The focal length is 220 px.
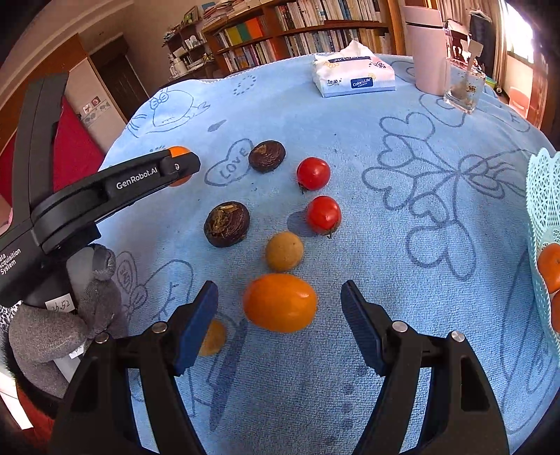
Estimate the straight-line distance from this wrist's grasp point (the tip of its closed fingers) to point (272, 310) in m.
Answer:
0.021

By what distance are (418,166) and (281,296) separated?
0.170 meters

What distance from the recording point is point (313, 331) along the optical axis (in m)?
0.123

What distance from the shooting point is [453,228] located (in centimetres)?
12.4

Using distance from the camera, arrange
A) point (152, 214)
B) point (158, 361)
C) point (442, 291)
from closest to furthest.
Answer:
point (158, 361) → point (442, 291) → point (152, 214)

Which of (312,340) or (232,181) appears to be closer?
(312,340)

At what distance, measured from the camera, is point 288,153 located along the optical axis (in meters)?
0.222

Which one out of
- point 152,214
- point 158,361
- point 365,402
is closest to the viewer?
point 158,361

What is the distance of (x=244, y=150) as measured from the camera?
0.820ft

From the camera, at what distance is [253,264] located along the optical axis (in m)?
0.161

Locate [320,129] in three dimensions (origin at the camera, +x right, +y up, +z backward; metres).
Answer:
(0.051, 0.117, -0.231)

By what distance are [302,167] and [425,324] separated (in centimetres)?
15.0

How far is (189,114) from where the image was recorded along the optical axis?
39.4cm

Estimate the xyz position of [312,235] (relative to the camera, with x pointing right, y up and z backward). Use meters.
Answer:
(0.026, -0.005, -0.162)

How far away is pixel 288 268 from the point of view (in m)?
0.143

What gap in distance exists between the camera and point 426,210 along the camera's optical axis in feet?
0.464

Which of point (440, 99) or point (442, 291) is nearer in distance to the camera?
point (442, 291)

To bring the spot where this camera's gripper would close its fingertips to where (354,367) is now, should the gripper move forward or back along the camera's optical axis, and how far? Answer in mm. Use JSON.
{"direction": "back", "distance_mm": 27}

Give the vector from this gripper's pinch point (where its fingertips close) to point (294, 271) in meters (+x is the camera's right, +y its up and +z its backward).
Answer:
(0.011, 0.007, -0.020)

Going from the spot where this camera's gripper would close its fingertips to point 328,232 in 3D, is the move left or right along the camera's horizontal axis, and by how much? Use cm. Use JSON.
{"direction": "right", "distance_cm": 3.5}

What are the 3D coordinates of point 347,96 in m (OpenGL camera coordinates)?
(0.106, 0.199, -0.266)

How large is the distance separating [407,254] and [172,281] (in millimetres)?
192

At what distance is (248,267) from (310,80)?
1.173ft

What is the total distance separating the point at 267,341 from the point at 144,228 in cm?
20.2

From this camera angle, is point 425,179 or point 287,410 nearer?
point 287,410

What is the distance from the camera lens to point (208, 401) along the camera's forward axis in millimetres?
105

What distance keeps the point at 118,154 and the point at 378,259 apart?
17.62 inches
